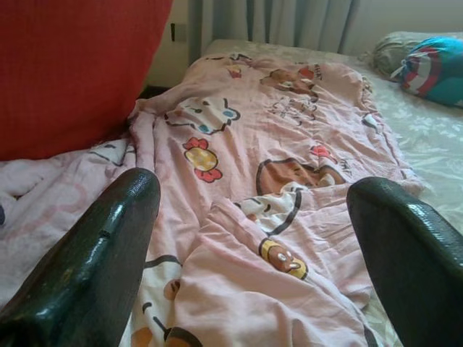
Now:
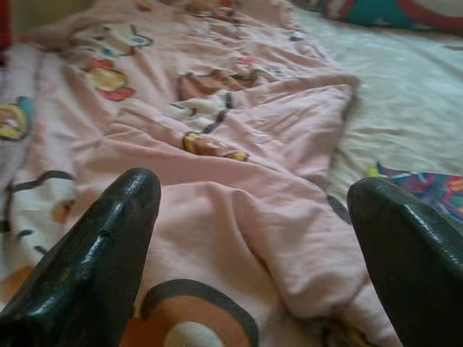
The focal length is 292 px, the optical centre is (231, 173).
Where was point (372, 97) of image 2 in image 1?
[433, 202]
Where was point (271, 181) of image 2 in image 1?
[322, 304]
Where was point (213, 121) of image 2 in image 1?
[283, 222]
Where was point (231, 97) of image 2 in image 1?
[300, 197]
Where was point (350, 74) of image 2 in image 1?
[412, 183]
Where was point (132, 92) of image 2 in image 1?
[221, 175]
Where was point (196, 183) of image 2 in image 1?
[267, 298]
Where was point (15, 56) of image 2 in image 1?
[140, 130]
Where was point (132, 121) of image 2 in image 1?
[222, 221]
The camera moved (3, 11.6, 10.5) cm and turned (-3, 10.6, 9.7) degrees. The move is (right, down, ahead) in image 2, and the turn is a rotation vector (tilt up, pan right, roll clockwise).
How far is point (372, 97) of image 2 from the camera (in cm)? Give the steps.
In image 1: (433, 202)
Lens distortion: small
Corrected for the turn = (433, 202) rotated by (3, -10.6, -9.7) degrees = (362, 158)
Shift in y = 158 - 97 = 61 px
Pixels from centre = 158 - 173 = -15 px
Depth = (focal length * move down - pixels from centre * move ahead) / shift = (292 * 11.6 - (-15) * 10.5) / 61 = (3387.2 - (-157.5)) / 61 = 3544.7 / 61 = 58.1 cm
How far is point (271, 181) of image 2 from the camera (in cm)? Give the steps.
In image 1: (322, 304)
Lens distortion: small
Corrected for the turn = (322, 304) rotated by (3, -10.6, -9.7) degrees = (282, 269)
Shift in y = 269 - 181 = 88 px
Pixels from centre = 269 - 173 = 96 px
Depth = (focal length * move down - pixels from centre * move ahead) / shift = (292 * 11.6 - 96 * 10.5) / 88 = (3387.2 - 1008) / 88 = 2379.2 / 88 = 27.0 cm
